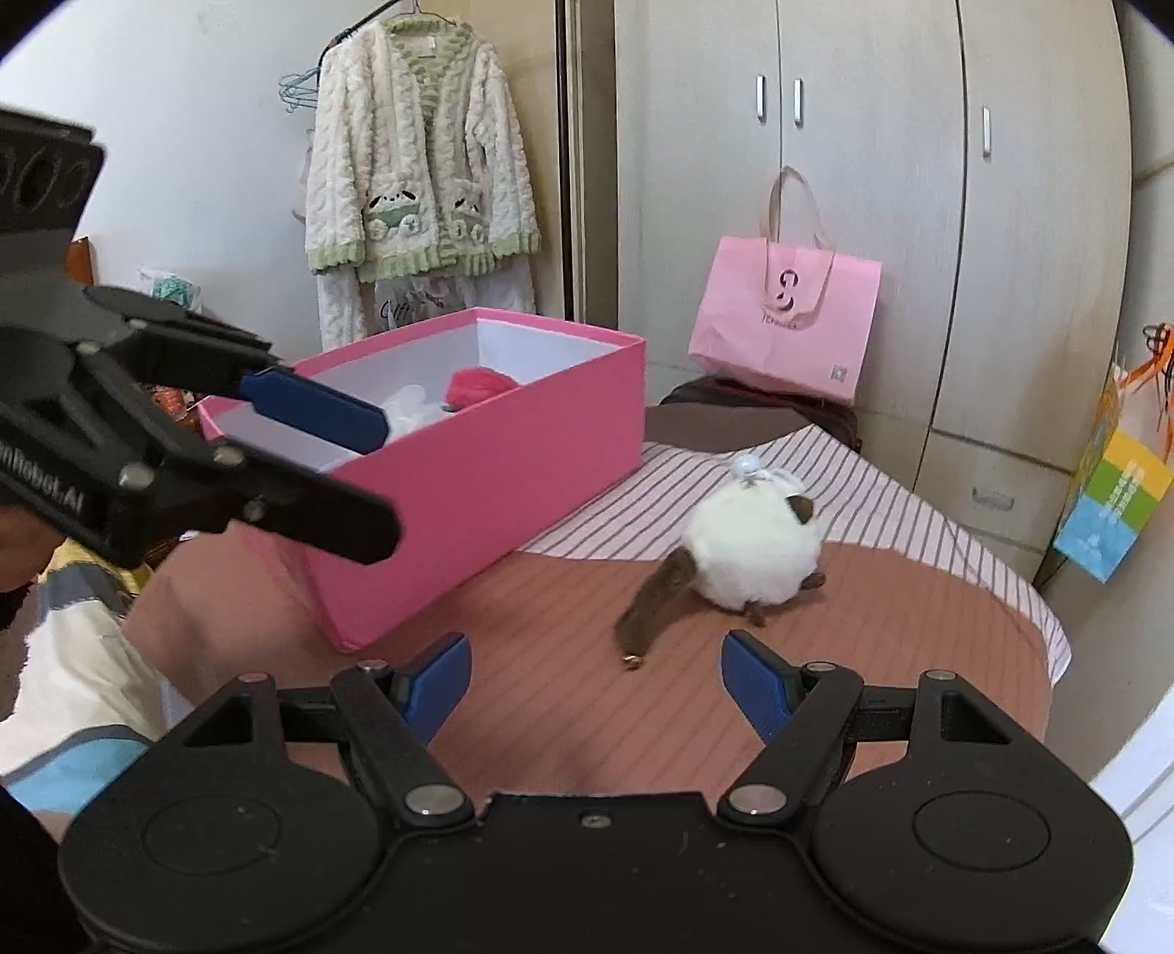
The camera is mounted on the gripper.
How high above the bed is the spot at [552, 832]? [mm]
163 mm

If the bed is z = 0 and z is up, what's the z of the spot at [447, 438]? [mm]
99 mm

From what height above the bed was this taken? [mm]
220 mm

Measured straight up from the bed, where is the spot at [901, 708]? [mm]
148 mm

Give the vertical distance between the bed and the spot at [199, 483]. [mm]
174 mm

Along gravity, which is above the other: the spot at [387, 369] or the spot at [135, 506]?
the spot at [135, 506]

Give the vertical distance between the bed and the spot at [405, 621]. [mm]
0 mm

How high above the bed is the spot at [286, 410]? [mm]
155 mm

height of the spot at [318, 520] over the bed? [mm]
153 mm

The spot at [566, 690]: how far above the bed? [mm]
0 mm

